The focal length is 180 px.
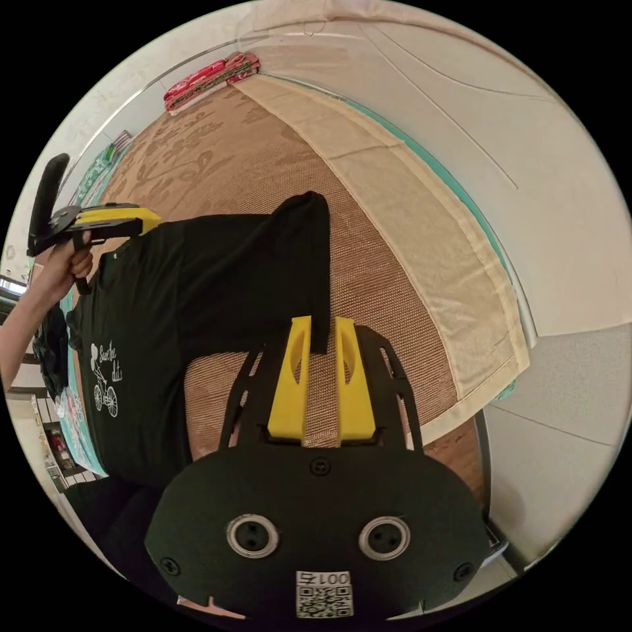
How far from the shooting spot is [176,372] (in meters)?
0.183

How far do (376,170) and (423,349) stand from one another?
22.2 centimetres

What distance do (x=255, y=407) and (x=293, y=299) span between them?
4.80 inches

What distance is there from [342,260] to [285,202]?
9.6cm

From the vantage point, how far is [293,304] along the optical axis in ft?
0.572

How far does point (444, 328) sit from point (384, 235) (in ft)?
0.370

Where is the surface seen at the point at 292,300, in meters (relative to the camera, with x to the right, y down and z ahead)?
(-0.024, -0.021, 0.175)

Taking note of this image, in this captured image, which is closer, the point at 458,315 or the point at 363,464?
the point at 363,464

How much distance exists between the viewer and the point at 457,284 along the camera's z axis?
0.160 metres

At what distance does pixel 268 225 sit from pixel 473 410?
0.304 meters

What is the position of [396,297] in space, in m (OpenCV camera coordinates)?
(0.075, -0.024, 0.166)

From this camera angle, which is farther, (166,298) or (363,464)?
(166,298)

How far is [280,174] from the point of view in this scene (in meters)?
0.194

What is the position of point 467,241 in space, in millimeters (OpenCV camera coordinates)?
(177, -94, 163)

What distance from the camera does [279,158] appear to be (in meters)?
0.199

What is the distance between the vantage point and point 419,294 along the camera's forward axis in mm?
163

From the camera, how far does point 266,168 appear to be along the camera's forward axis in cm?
19.9

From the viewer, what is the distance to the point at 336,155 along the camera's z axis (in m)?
0.191

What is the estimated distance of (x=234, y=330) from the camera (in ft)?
0.588

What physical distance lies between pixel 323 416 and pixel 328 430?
1.6 cm
